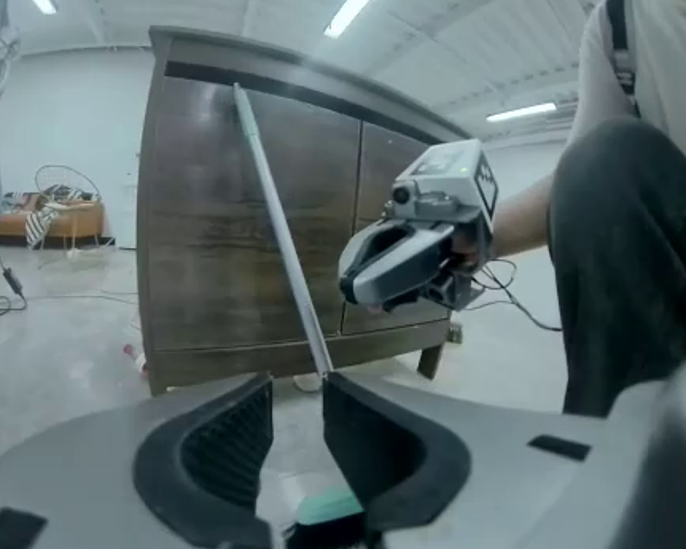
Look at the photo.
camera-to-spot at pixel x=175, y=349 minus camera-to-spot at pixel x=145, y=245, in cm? That's about 7 centimetres.
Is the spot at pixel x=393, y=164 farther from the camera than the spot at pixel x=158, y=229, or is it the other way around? The spot at pixel x=393, y=164 is further away.
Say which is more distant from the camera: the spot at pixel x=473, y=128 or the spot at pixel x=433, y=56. The spot at pixel x=473, y=128 is deeper.
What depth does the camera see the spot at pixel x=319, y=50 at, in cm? Roughly 254 centimetres from the viewpoint.
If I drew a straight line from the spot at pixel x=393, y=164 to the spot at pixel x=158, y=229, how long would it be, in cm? The distance is about 48 centimetres.
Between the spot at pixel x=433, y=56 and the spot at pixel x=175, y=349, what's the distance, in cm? Around 421 centimetres.
